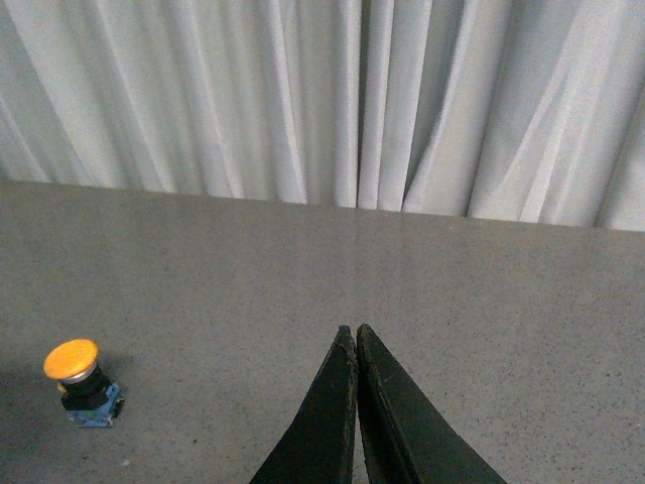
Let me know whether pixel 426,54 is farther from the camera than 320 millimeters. yep
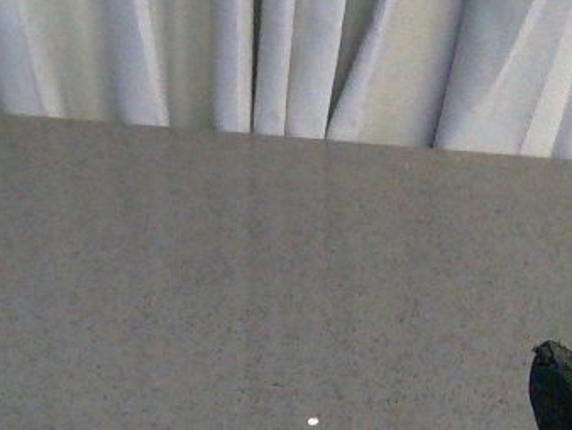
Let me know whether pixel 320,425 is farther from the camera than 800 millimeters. nope
